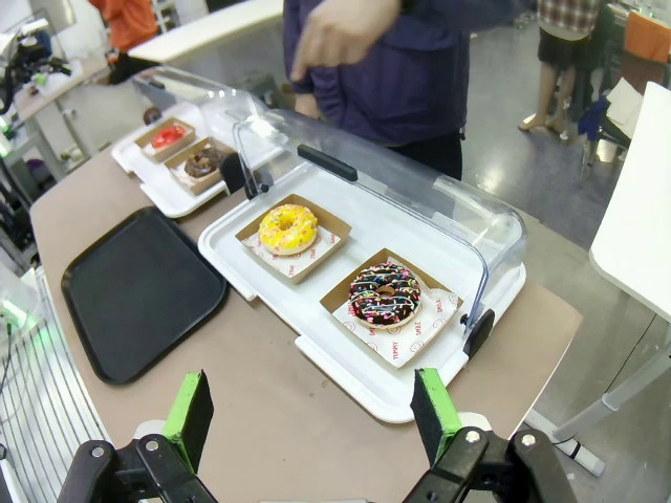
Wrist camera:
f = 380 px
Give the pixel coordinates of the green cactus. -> I can't spot any green cactus.
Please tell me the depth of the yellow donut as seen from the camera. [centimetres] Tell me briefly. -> About 59.4 centimetres.
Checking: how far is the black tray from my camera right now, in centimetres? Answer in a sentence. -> That's 59.3 centimetres.
